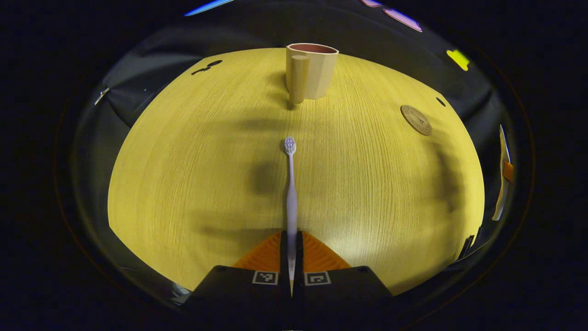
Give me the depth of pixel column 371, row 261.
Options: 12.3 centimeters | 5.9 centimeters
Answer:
12.3 centimeters
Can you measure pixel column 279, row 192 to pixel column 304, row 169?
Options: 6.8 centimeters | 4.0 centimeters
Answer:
4.0 centimeters
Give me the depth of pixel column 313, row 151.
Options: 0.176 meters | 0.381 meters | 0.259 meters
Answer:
0.176 meters
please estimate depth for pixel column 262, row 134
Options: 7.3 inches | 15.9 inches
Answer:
7.3 inches
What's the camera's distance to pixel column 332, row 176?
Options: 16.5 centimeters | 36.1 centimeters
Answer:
16.5 centimeters
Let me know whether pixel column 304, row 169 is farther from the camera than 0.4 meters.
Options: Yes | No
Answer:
No
